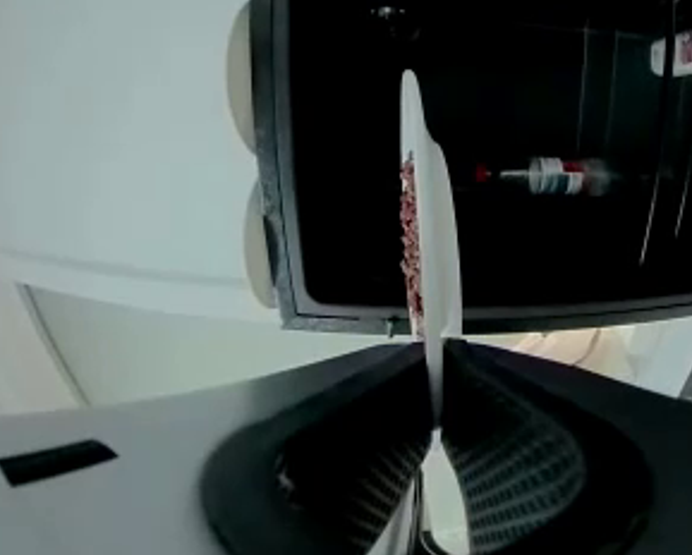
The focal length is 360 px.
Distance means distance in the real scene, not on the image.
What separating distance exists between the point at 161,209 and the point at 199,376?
67.4 centimetres

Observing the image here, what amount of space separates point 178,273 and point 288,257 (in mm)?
666

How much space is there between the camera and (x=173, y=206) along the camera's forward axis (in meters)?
0.791

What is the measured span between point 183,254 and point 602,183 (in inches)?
34.54

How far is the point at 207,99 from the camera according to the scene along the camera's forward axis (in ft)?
2.075

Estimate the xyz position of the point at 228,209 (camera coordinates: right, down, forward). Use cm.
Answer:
(-24.6, -13.2, 75.9)

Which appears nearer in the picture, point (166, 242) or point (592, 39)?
point (592, 39)

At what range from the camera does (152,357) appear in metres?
1.293

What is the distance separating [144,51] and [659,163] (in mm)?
861

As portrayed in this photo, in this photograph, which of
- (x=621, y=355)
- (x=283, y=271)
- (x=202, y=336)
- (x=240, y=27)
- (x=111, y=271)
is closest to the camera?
(x=240, y=27)

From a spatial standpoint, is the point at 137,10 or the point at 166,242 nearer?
the point at 137,10

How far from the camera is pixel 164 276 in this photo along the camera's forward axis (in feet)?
2.999

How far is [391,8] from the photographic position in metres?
0.253

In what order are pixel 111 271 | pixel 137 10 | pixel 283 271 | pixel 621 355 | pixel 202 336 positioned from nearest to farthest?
pixel 283 271, pixel 137 10, pixel 621 355, pixel 111 271, pixel 202 336

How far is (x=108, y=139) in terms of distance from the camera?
737mm

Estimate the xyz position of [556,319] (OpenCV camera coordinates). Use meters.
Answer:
(0.194, 0.049, 0.313)

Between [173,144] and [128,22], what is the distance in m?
0.262

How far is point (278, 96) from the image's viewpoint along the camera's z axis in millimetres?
262

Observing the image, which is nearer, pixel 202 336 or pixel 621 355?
pixel 621 355

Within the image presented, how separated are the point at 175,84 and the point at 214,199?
0.241 m

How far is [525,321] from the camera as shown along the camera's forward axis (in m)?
0.320

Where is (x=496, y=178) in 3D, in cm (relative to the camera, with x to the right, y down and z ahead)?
(22.8, -14.5, 50.4)

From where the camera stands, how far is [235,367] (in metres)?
1.186
